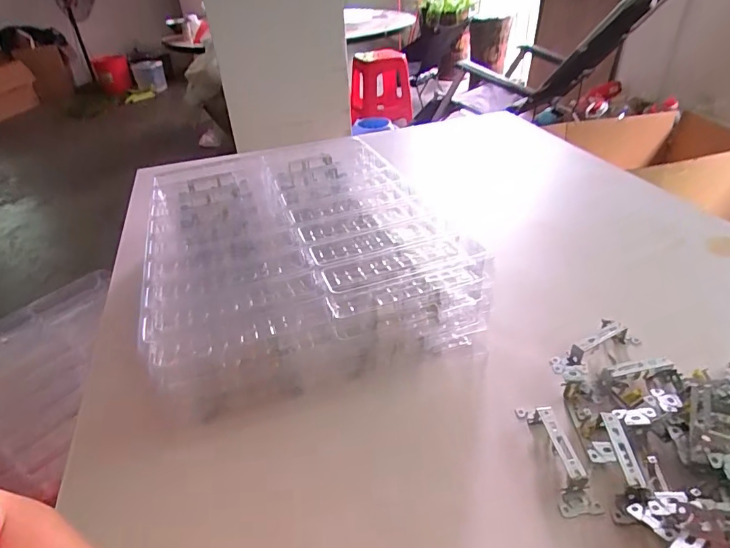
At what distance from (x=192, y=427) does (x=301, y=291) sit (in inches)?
6.87

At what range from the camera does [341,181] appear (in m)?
0.702

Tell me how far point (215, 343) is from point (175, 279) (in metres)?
0.134

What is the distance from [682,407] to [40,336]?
1.019 metres

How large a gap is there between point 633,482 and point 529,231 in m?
0.768

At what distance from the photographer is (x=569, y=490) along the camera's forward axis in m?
0.382

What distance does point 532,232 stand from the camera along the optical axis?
1061mm

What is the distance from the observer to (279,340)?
1.431 feet

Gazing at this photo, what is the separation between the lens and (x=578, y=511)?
1.219ft

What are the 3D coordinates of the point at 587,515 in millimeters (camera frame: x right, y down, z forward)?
(175, 191, 370)

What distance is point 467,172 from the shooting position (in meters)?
1.276

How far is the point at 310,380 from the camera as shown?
0.467 meters

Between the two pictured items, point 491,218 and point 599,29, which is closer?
point 491,218

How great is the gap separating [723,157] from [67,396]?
223.5 cm

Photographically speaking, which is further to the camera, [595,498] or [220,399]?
[220,399]

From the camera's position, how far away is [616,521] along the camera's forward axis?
0.364m

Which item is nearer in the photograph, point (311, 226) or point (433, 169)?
point (311, 226)

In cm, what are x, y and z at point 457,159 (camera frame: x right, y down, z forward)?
(24.6, -30.6, 125.5)

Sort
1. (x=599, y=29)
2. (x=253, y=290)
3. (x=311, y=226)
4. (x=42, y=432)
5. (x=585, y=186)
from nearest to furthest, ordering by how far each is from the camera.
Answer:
(x=253, y=290)
(x=311, y=226)
(x=42, y=432)
(x=585, y=186)
(x=599, y=29)

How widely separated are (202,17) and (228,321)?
1.942m

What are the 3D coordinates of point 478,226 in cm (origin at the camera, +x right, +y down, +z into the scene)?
(31.5, -13.1, 130.0)

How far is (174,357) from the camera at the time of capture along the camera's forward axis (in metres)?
0.410

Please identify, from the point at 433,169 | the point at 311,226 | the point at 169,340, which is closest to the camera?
the point at 169,340
